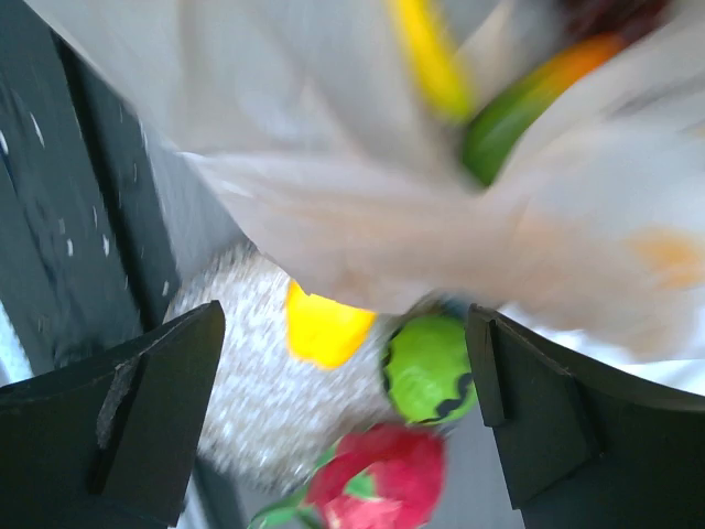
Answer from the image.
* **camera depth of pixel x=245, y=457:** 40.6 centimetres
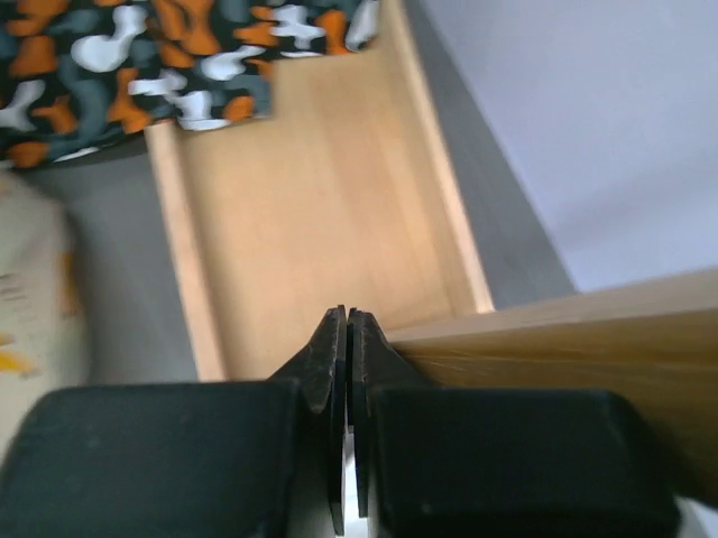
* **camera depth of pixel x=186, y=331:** 35.5 centimetres
